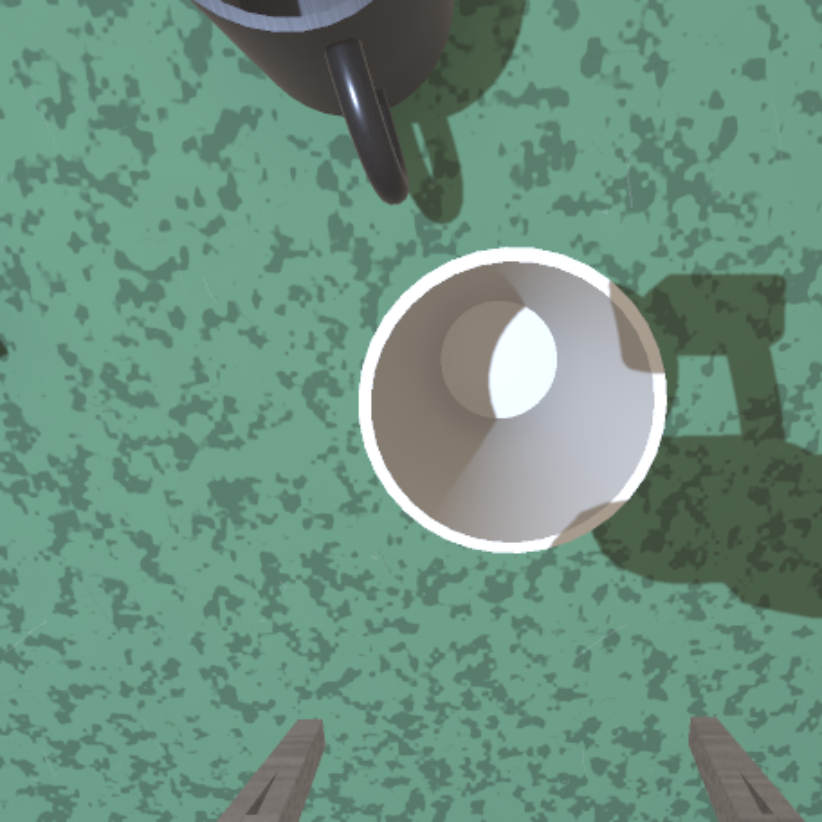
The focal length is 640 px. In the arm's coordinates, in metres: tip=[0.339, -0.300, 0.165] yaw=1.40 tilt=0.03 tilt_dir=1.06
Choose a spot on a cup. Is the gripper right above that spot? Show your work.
Cup: pixel (512, 401)
Going straight down, the gripper lands at: (493, 545)
Offset right in the picture ~ 0.011 m
Offset up in the picture ~ 0.019 m
Picture right, in the arm's axes = (cos(yaw), sin(yaw)) = (cos(1.40), sin(1.40)) = (0.170, 0.985)
Picture up, in the arm's axes = (-sin(yaw), cos(yaw)) = (-0.985, 0.170)
Move = offset right * picture right + offset up * picture up = 0.011 * (0.170, 0.985) + 0.019 * (-0.985, 0.170) = (-0.017, 0.014) m
Target = tip + move = (0.339, -0.300) + (-0.017, 0.014) = (0.322, -0.286) m
Length of the move = sqrt((-0.017)**2 + 0.014**2) = 0.022 m
Lined up (within 0.02 m)? 0.022 >= 0.02, so no
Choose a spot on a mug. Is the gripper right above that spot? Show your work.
Mug: pixel (337, 36)
Going straight down, the gripper lands at: (493, 545)
Offset right in the picture ~ -0.035 m
Offset up in the picture ~ 0.125 m
Picture right, in the arm's axes = (cos(yaw), sin(yaw)) = (cos(1.40), sin(1.40)) = (0.170, 0.985)
Picture up, in the arm's axes = (-sin(yaw), cos(yaw)) = (-0.985, 0.170)
Move = offset right * picture right + offset up * picture up = -0.035 * (0.170, 0.985) + 0.125 * (-0.985, 0.170) = (-0.129, -0.013) m
Target = tip + move = (0.339, -0.300) + (-0.129, -0.013) = (0.210, -0.313) m
Length of the move = sqrt((-0.129)**2 + (-0.013)**2) = 0.130 m
Lined up (within 0.02 m)? 0.130 >= 0.02, so no
